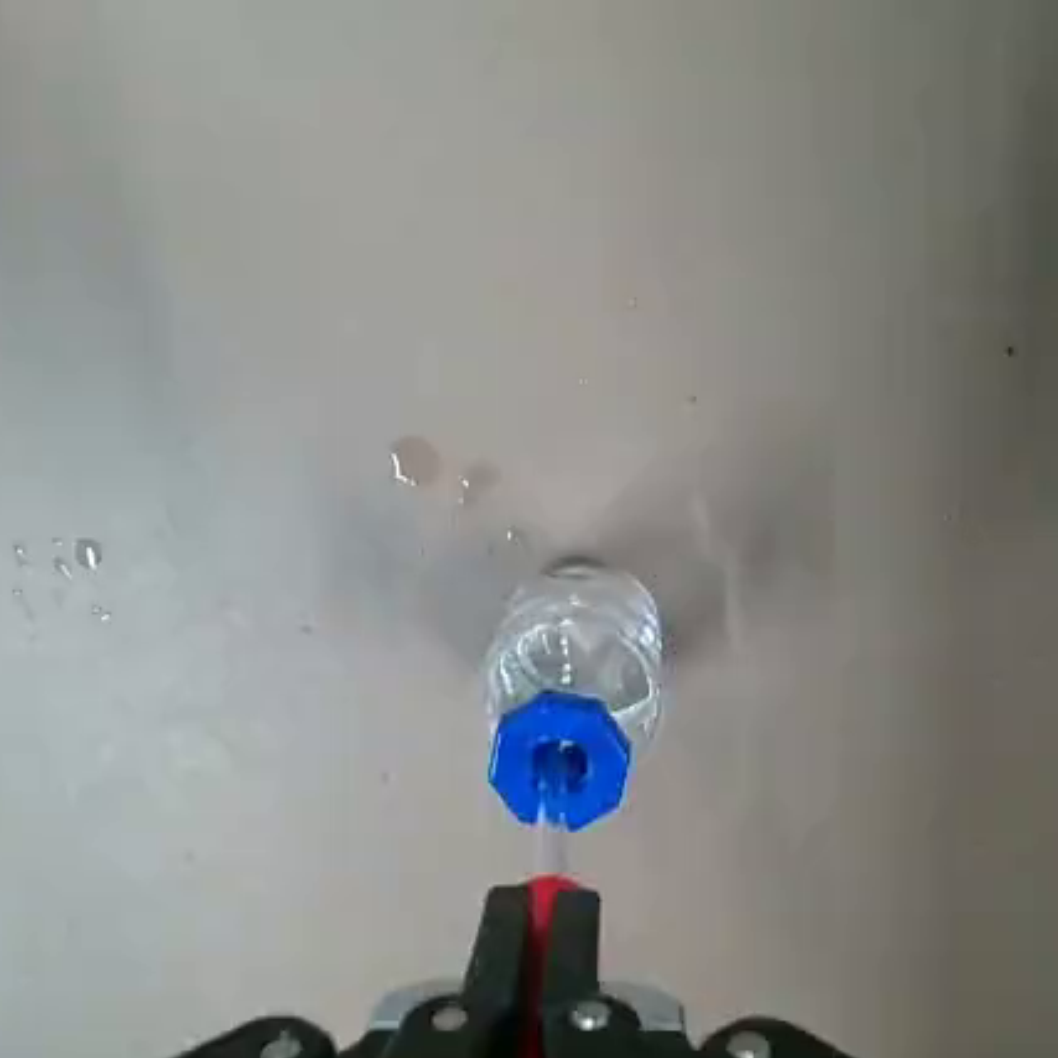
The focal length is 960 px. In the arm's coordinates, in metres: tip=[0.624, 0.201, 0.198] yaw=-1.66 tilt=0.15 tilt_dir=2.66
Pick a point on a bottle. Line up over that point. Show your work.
Bottle: at (573, 670)
Spot straight below the gripper: (586, 731)
Gap right in the image ≈ -0.005 m
Gap up in the image ≈ 0.009 m
Image right, in the arm's axes = (cos(yaw), sin(yaw)) = (cos(-1.66), sin(-1.66)) = (-0.089, -0.996)
Image up, in the arm's axes = (-sin(yaw), cos(yaw)) = (0.996, -0.089)
Move = gap right × image right + gap up × image up = -0.005 × (-0.089, -0.996) + 0.009 × (0.996, -0.089) = (0.009, 0.004) m
Goal = tip + move = (0.624, 0.201) + (0.009, 0.004) = (0.633, 0.205) m
Length of the move = √(0.009² + 0.004²) = 0.010 m
Already lined up (within 0.02 m)? 0.010 < 0.02, so yes
